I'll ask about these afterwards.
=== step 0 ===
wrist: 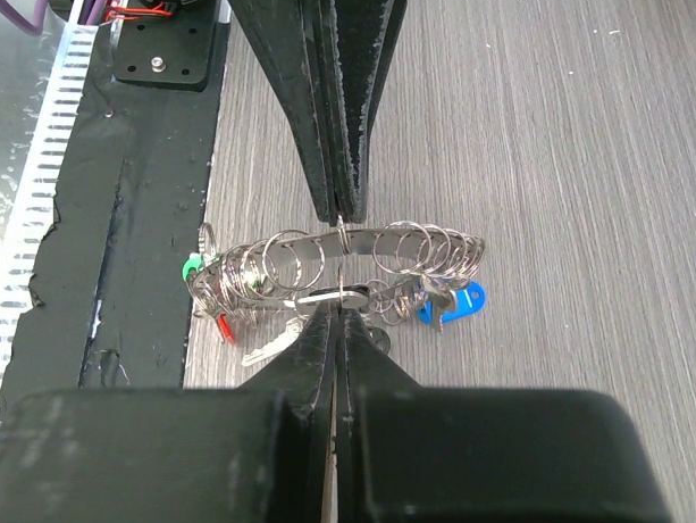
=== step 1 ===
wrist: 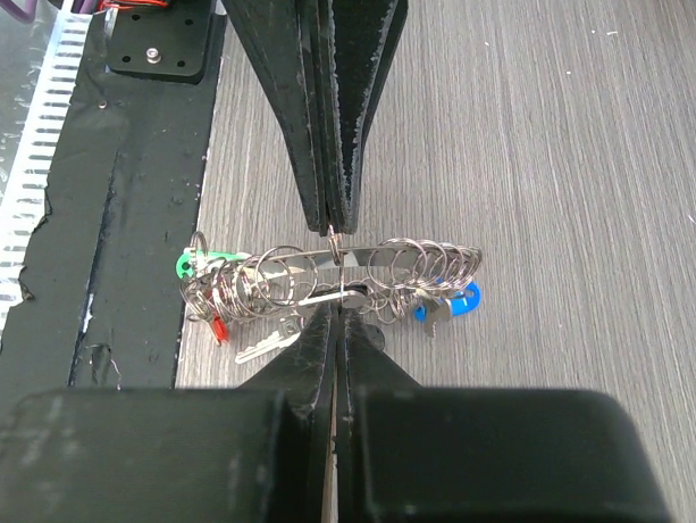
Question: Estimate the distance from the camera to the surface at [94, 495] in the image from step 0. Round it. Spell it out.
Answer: three centimetres

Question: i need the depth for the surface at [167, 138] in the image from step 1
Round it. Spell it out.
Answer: thirty-two centimetres

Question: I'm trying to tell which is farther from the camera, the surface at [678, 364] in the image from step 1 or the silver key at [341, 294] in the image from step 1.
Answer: the surface at [678, 364] in the image from step 1

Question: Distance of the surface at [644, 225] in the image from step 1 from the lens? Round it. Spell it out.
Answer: thirty-three centimetres

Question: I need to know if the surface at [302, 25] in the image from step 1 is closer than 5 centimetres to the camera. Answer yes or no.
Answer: no

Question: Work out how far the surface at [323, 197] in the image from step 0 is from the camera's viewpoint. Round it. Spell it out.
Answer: thirteen centimetres

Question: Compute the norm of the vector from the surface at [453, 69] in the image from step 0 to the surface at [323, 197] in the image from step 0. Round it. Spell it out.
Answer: twenty-nine centimetres

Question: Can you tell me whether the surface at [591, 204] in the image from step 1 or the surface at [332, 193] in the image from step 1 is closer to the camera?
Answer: the surface at [332, 193] in the image from step 1

